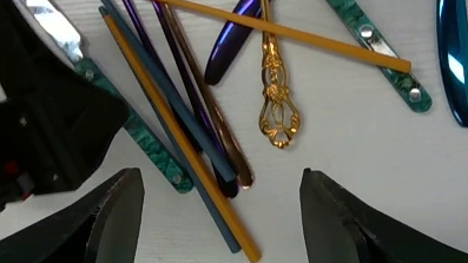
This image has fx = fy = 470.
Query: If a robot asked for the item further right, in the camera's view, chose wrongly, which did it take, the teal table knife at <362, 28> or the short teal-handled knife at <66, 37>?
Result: the short teal-handled knife
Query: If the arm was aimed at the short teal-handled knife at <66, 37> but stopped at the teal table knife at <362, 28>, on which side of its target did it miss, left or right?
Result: right
